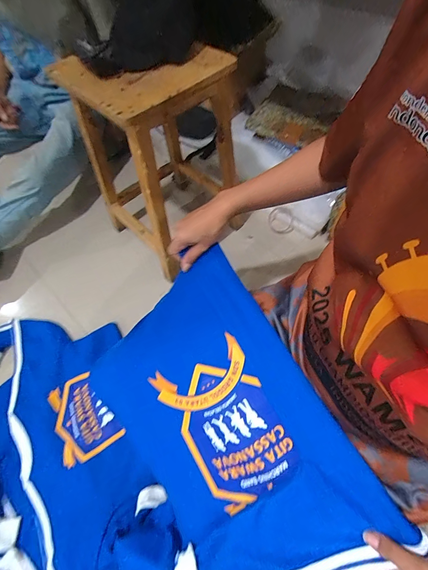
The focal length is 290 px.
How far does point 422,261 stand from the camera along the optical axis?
0.214 m

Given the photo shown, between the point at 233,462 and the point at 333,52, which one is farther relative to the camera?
the point at 333,52

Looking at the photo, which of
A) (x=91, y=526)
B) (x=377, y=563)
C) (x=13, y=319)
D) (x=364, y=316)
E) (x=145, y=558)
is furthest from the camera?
(x=13, y=319)

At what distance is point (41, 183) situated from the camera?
928 mm

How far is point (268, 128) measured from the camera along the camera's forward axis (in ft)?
3.393

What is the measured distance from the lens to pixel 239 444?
0.440 meters

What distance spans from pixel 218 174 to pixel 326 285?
2.771 feet

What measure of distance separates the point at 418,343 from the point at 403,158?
155 millimetres

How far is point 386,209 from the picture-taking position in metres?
0.245

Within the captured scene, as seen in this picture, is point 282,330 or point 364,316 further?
point 282,330

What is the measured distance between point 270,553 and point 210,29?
3.979 ft

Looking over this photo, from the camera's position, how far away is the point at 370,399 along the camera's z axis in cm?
30.0

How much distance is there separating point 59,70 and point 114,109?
194mm

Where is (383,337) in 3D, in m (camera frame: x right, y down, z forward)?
(0.162, 0.050, 0.272)

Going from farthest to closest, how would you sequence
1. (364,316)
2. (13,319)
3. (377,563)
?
(13,319)
(377,563)
(364,316)

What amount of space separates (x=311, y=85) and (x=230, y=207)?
0.902 meters

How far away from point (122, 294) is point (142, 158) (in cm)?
53.9

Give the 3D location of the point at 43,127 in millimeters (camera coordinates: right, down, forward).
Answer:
(-620, -575, 1048)

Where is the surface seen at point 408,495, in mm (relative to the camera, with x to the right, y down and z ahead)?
(255, 275, 375)

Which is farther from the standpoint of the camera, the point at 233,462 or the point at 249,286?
the point at 249,286

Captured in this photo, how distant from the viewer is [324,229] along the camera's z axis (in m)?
0.947

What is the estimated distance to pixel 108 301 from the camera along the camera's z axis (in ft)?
3.237

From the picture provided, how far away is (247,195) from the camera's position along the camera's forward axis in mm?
510
